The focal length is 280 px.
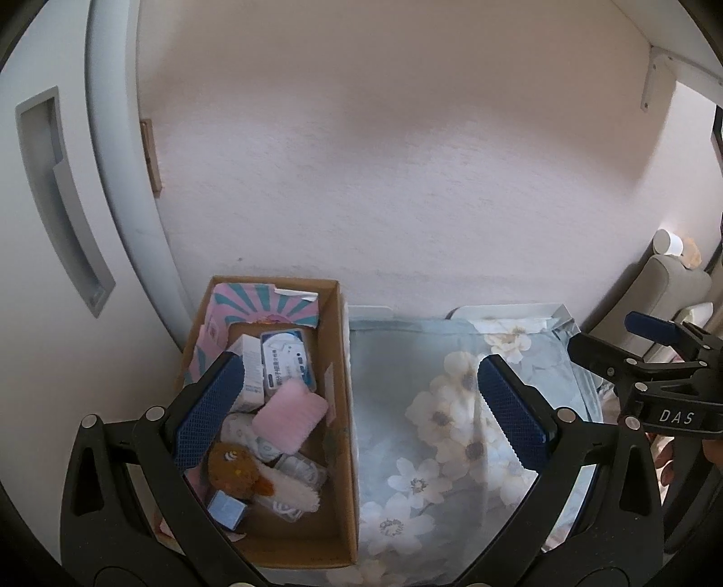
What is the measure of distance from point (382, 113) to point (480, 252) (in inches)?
9.19

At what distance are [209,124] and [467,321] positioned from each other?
48.6 centimetres

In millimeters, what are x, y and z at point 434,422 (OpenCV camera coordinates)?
(107, 182, 347)

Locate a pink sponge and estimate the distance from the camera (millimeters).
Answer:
(288, 415), 260 millimeters

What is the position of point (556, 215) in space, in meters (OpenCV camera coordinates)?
(0.300, -0.115, 0.330)

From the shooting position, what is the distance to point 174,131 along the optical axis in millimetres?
216

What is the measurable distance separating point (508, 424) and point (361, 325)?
36.6cm

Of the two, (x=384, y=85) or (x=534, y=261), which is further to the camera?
(x=534, y=261)

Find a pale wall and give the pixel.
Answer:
(384, 180)

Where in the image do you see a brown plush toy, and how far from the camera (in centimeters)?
(235,470), 23.1 centimeters

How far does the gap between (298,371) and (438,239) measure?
241 mm

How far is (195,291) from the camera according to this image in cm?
37.1

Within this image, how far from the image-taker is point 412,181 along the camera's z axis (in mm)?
285

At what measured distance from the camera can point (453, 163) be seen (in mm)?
273

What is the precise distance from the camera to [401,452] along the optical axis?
31.2 centimetres

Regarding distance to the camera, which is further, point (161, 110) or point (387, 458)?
point (387, 458)

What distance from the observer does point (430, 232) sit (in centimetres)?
33.4

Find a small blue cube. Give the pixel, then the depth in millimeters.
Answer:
(225,507), 204 millimeters

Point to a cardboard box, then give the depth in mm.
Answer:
[337,407], 266 mm

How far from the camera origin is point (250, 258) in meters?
0.344

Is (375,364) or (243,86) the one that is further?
(375,364)

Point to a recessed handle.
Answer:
(63,198)

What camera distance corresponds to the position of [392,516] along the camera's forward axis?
0.247 meters
